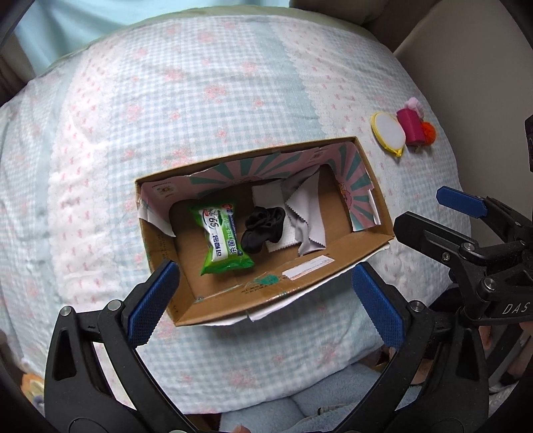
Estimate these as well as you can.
### Out of the grey zigzag-edged cloth @ (306, 220) and the magenta block @ (411, 125), which is closer in?
The grey zigzag-edged cloth.

### Let me check the distance from the green wet-wipe pack @ (223, 240) to the black scrunchie @ (263, 228). Round it.
2 inches.

